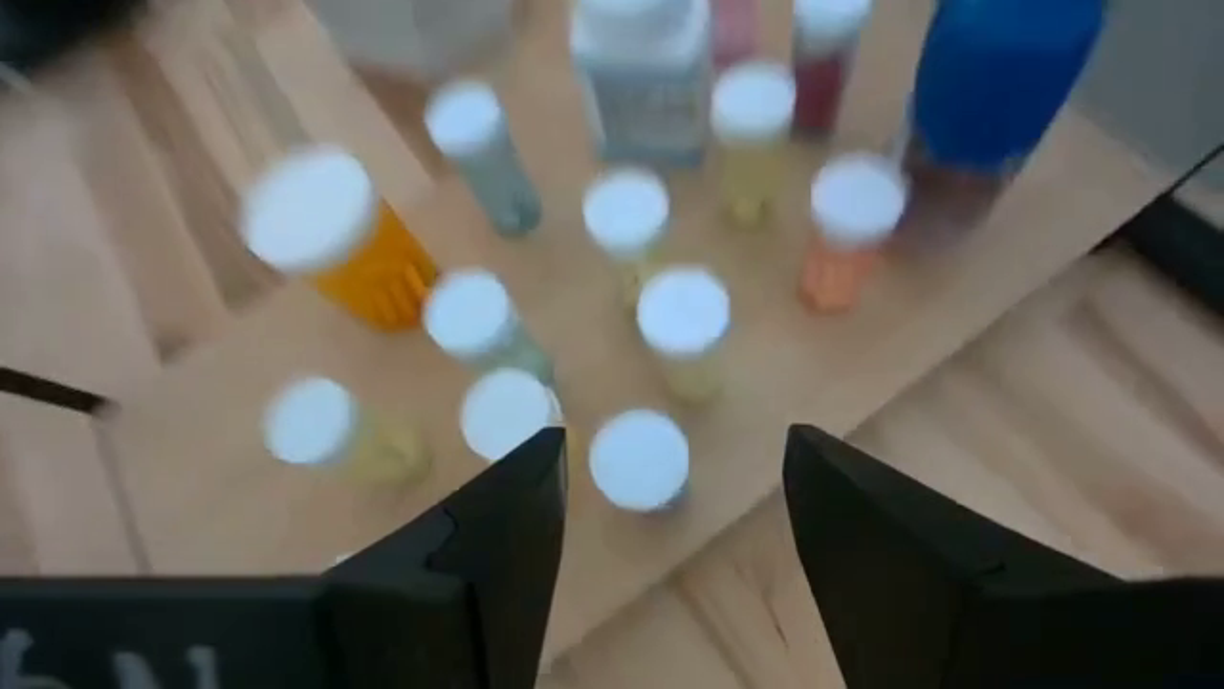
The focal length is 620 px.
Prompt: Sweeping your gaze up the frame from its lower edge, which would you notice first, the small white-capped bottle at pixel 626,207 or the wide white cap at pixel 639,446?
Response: The wide white cap.

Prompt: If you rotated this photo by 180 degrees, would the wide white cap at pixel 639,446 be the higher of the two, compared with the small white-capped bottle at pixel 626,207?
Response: Yes.

